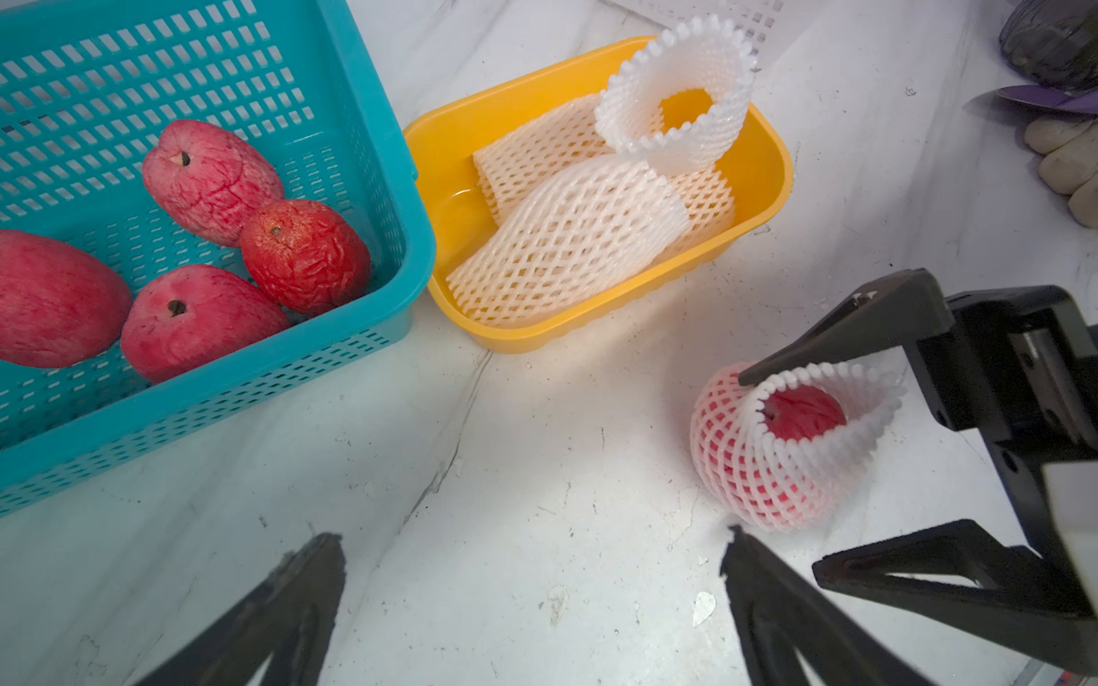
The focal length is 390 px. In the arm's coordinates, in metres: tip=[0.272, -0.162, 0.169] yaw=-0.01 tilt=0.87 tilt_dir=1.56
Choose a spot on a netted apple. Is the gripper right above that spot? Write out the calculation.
Netted apple: at (767, 458)
Where the gripper would land: (539, 530)
Gap right in the picture ~ 0.110 m
Gap up in the picture ~ 0.032 m
Picture right, in the arm's axes = (cos(yaw), sin(yaw)) = (cos(-0.01), sin(-0.01)) = (1.000, -0.010)
Picture up, in the arm's axes = (-sin(yaw), cos(yaw)) = (0.010, 1.000)
Move = gap right * picture right + gap up * picture up = 0.110 * (1.000, -0.010) + 0.032 * (0.010, 1.000) = (0.110, 0.031) m
New position = tip + move = (0.272, -0.162) + (0.110, 0.031) = (0.382, -0.131) m
Length of the move = sqrt(0.110**2 + 0.031**2) = 0.114 m
Lined up (within 0.02 m)? 0.114 >= 0.02, so no
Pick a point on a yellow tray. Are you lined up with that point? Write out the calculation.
Yellow tray: at (515, 336)
Where the gripper would land: (539, 530)
Gap right in the picture ~ -0.013 m
Gap up in the picture ~ 0.090 m
Picture right, in the arm's axes = (cos(yaw), sin(yaw)) = (cos(-0.01), sin(-0.01)) = (1.000, -0.010)
Picture up, in the arm's axes = (-sin(yaw), cos(yaw)) = (0.010, 1.000)
Move = gap right * picture right + gap up * picture up = -0.013 * (1.000, -0.010) + 0.090 * (0.010, 1.000) = (-0.012, 0.090) m
New position = tip + move = (0.272, -0.162) + (-0.012, 0.090) = (0.260, -0.072) m
Length of the move = sqrt((-0.012)**2 + 0.090**2) = 0.091 m
Lined up (within 0.02 m)? 0.091 >= 0.02, so no
